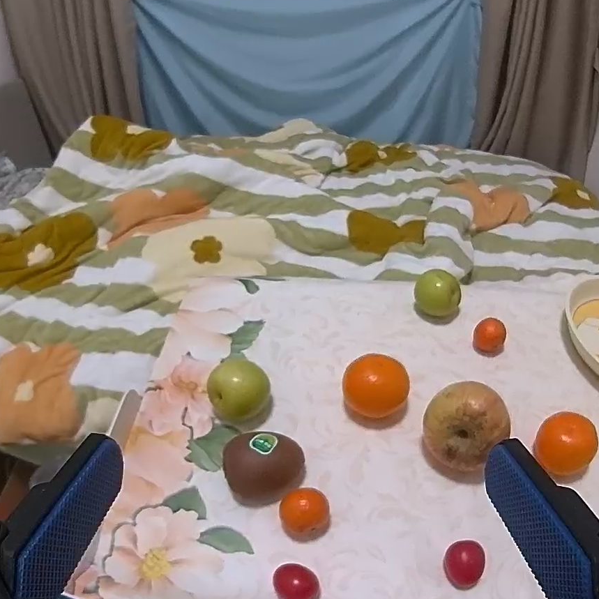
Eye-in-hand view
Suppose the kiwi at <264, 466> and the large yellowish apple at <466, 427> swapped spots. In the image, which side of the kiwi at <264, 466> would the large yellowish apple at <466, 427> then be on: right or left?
Left.
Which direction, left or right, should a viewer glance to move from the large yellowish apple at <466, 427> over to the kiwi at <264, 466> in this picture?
Left.
